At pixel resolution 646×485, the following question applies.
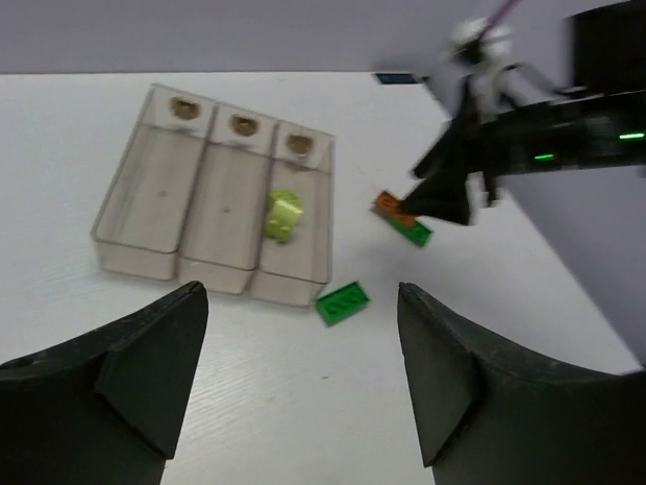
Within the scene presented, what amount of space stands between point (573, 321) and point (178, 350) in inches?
25.85

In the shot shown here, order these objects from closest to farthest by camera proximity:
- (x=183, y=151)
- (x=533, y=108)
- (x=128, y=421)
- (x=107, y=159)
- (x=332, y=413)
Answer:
(x=128, y=421) → (x=533, y=108) → (x=332, y=413) → (x=107, y=159) → (x=183, y=151)

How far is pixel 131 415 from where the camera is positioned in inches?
3.50

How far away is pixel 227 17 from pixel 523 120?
1.446 feet

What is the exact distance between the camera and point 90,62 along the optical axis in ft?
1.78

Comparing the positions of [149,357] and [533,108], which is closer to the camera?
[149,357]

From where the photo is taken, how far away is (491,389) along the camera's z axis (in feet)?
0.23

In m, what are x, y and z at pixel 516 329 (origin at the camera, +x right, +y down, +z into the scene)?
(0.269, 0.120, 0.570)

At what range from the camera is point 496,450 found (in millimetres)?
68

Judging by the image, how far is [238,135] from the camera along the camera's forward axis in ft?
1.81

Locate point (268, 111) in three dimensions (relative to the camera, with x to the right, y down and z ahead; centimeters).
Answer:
(-8.5, -20.4, 63.7)

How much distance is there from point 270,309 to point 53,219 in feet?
0.82

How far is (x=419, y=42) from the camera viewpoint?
0.80 meters

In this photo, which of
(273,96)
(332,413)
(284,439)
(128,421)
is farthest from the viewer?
(273,96)

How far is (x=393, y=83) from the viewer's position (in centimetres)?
80.4

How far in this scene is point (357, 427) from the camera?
0.42 metres

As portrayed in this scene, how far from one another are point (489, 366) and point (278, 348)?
0.38 meters

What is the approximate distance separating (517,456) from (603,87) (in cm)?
33.6

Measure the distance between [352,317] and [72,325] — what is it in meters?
0.29

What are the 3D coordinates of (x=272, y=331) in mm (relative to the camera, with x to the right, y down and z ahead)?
(-55, 97, 446)

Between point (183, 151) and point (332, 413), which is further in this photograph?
point (183, 151)

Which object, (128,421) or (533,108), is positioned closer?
(128,421)

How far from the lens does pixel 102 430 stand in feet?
0.25
